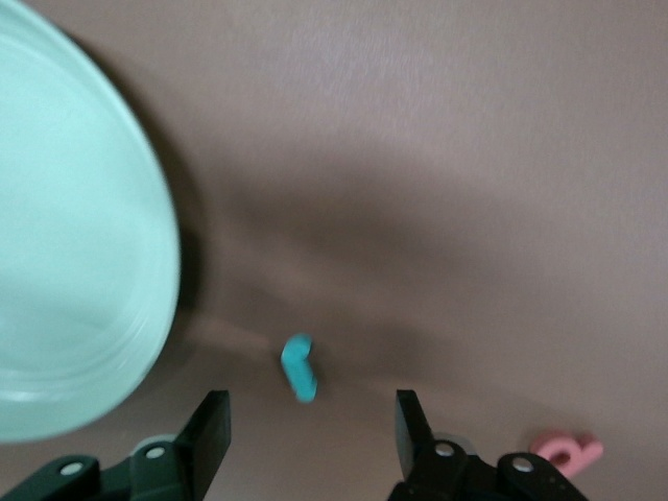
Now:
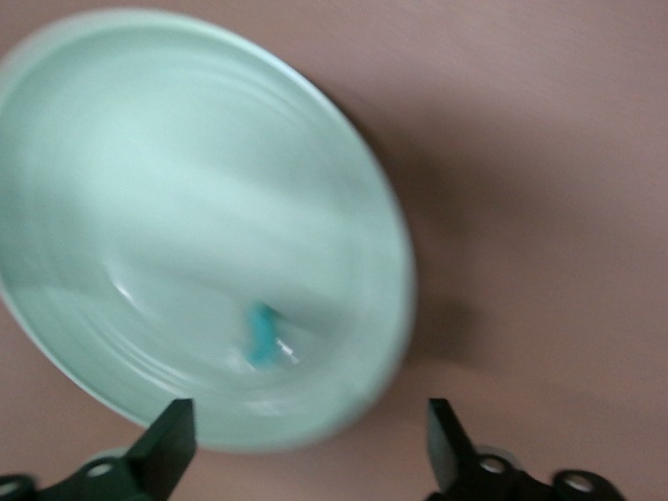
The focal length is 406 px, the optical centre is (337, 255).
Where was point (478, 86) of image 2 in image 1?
[255, 70]
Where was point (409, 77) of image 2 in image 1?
[193, 59]
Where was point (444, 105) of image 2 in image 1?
[227, 87]
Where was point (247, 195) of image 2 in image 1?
[42, 167]
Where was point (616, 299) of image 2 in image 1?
[400, 276]
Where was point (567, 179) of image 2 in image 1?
[342, 159]
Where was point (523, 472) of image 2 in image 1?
on the gripper
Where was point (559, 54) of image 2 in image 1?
[321, 46]
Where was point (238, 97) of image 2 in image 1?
[21, 63]
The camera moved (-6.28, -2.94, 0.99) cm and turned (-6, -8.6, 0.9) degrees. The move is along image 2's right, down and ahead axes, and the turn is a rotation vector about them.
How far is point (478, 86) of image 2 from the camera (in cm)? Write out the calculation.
Same point in image 1: (255, 70)
Lens distortion: small
With the camera's turn undone = (255, 70) rotated by (6, 8.6, -0.9) degrees = (311, 21)
Parallax in x = 311 - 478 = -167 px
Pixels from centre = 311 - 337 = -26 px
Depth = (focal length * move right - pixels from centre * move ahead) / parallax = (406 * (-6.28) - (-26) * 0.99) / (-167) = (-2549.68 - (-25.74)) / (-167) = -2523.94 / (-167) = 15.1 cm
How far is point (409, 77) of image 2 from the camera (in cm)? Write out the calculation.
Same point in image 1: (193, 59)
Lens distortion: small
With the camera's turn undone = (193, 59) rotated by (6, 8.6, -0.9) degrees = (249, 15)
Parallax in x = 249 - 409 = -160 px
Pixels from centre = 249 - 337 = -88 px
Depth = (focal length * move right - pixels from centre * move ahead) / parallax = (406 * (-6.28) - (-88) * 0.99) / (-160) = (-2549.68 - (-87.12)) / (-160) = -2462.56 / (-160) = 15.4 cm
